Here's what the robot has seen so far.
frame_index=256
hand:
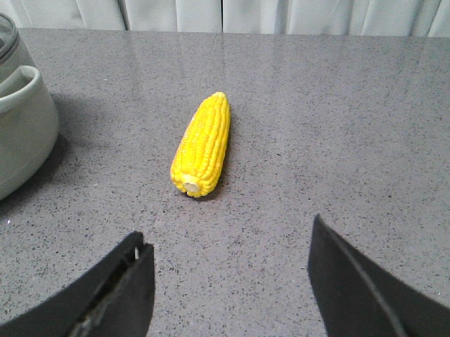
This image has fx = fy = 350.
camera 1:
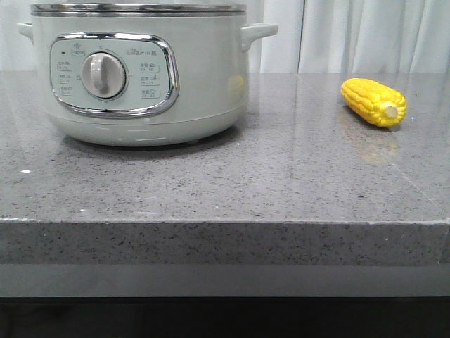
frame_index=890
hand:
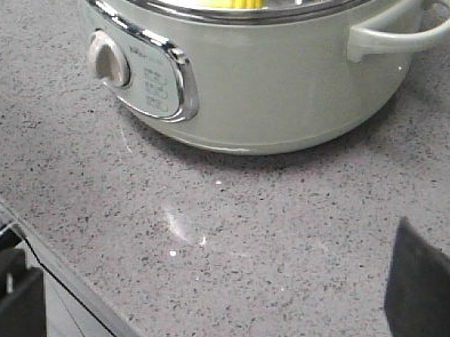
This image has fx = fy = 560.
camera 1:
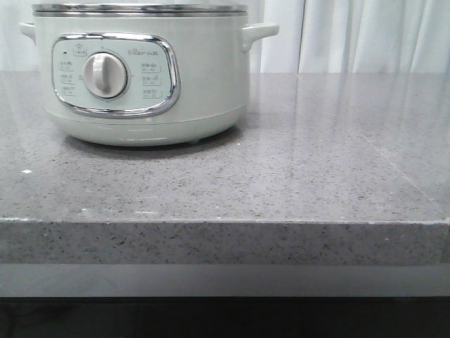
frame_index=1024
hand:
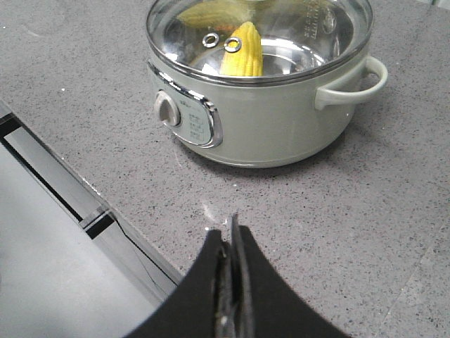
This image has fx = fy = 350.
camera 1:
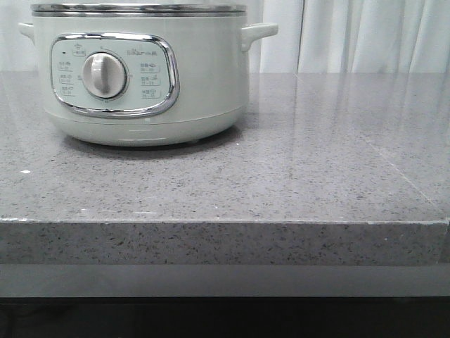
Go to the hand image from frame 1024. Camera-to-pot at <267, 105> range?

Approximately 317 millimeters.

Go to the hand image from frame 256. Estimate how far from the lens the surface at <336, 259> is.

Approximately 91 millimeters.

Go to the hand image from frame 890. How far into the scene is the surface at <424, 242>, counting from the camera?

Approximately 113 millimeters.

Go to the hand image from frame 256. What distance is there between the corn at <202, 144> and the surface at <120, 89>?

Approximately 245 millimeters.

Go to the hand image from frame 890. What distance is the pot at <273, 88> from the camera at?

Approximately 339 millimeters.

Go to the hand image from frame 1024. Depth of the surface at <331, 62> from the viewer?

Approximately 307 millimeters.

